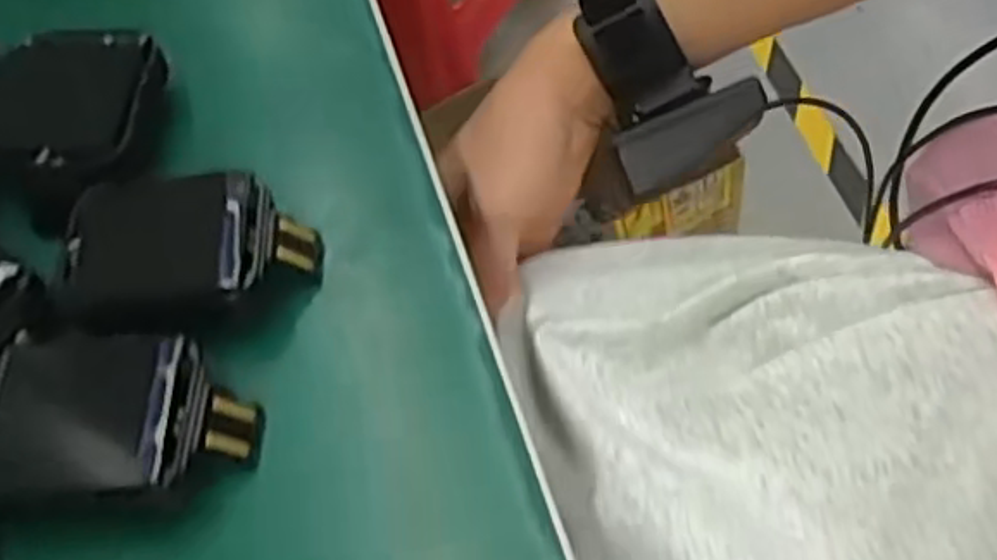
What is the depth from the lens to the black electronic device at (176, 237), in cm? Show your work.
Opposite edges: (62, 278), (324, 245)
Real span parallel to the image plane ≈ 5.6 cm
Apparent span = √((324 - 62)² + (278 - 245)²) = 264 px
Focal length ≈ 980 px
Distance from the camera = focal length × real span / apparent span = 980 × 5.6 / 264 = 20.8 cm
